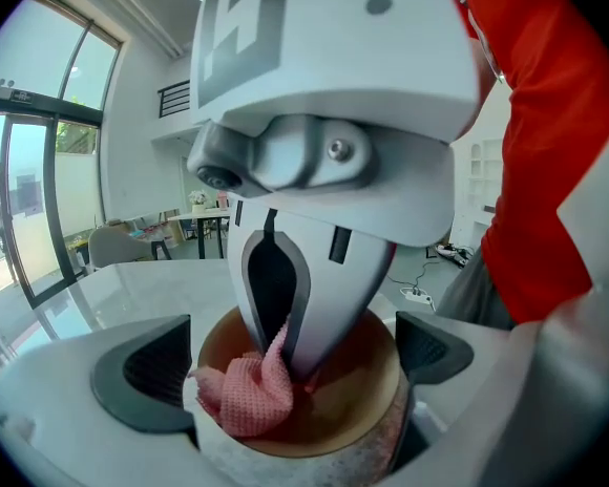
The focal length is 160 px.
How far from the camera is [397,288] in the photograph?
149.9 centimetres

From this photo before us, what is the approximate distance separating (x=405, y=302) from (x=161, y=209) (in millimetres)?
4669

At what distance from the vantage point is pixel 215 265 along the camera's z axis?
0.330 meters

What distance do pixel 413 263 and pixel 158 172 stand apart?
521.2 centimetres

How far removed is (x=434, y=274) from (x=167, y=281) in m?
2.353

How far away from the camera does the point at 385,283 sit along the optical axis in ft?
5.228

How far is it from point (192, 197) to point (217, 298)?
4.248 feet

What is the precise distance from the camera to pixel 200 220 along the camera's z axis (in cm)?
119.4

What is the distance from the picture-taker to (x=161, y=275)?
277mm

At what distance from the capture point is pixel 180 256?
2.389m

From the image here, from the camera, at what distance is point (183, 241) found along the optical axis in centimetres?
311.3

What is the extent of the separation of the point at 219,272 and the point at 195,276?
0.052 m

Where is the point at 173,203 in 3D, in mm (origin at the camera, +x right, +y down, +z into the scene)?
(-3355, -1038, 3333)

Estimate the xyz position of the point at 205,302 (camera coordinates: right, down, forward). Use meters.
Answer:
(-0.157, 0.095, 0.220)

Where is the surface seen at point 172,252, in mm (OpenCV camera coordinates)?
(-2541, 180, 2549)

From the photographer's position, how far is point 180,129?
2313 millimetres

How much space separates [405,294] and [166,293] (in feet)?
5.739

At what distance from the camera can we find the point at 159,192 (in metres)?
2.750
